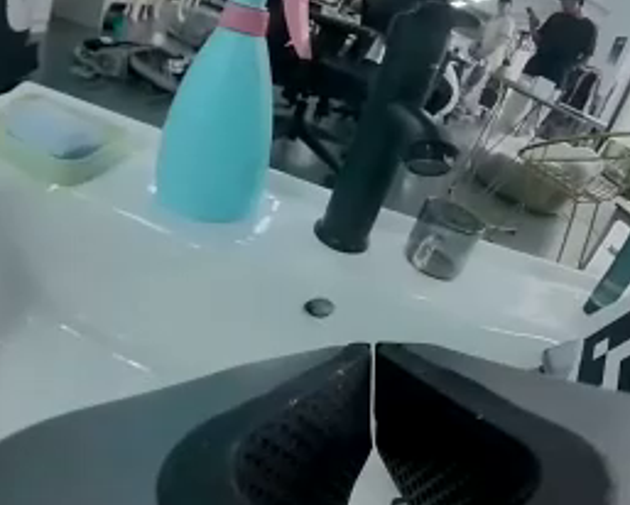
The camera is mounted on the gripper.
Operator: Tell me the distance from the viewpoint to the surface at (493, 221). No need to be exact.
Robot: About 175 centimeters.
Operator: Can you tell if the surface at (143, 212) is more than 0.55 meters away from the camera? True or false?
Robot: False.
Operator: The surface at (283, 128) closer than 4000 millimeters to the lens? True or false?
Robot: True.
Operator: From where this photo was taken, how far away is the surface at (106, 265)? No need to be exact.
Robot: About 26 centimeters.
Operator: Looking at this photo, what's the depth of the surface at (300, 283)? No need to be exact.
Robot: About 26 centimeters.
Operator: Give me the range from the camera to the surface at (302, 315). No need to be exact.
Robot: About 27 centimeters.
